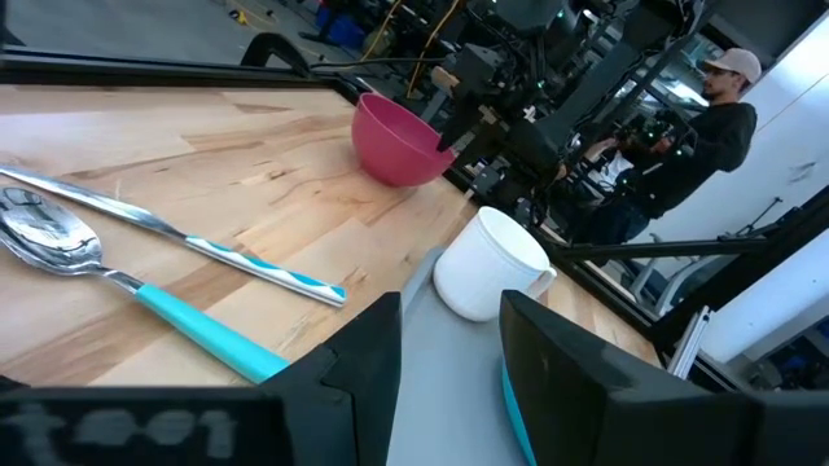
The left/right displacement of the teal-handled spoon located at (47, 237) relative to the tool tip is 0.203 metres left.
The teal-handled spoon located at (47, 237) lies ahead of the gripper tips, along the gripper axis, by 0.105 metres.
